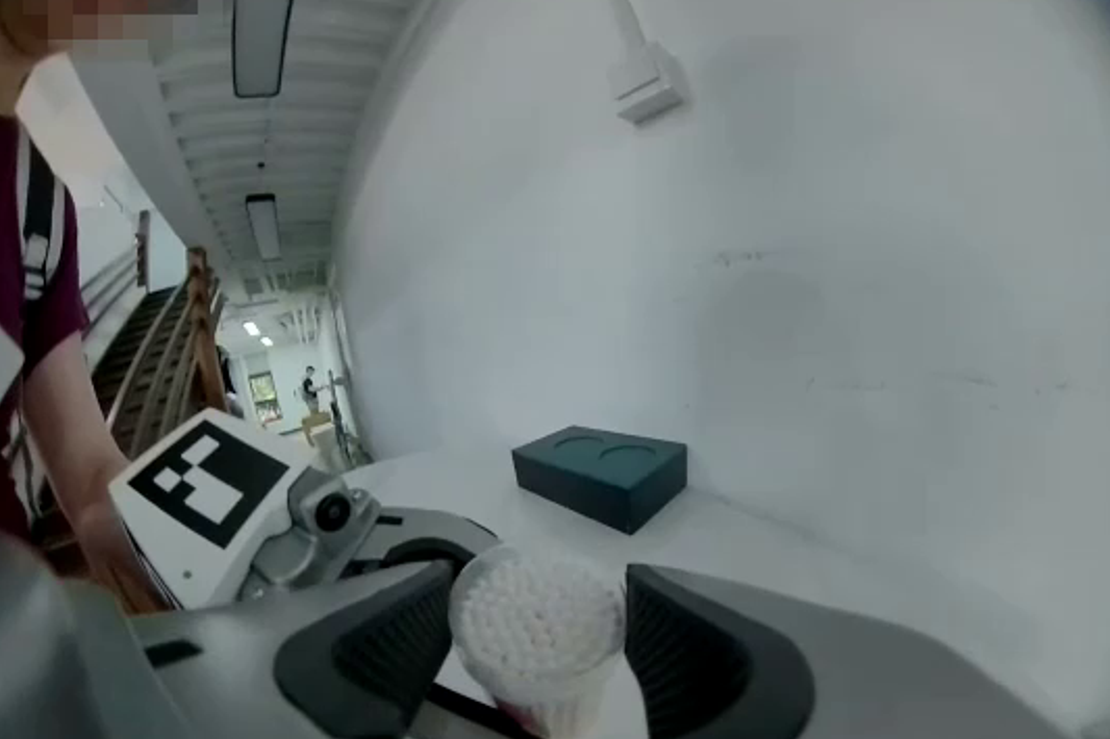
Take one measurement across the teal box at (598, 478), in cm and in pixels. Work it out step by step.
Actual size ≈ 26.1 cm
Opposite edges: (513, 465), (679, 492)
Apparent size = sqrt((679 - 513)^2 + (492 - 465)^2) = 168 px
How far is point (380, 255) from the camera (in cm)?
133.3
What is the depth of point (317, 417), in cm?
366.8
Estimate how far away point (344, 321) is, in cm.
250.5
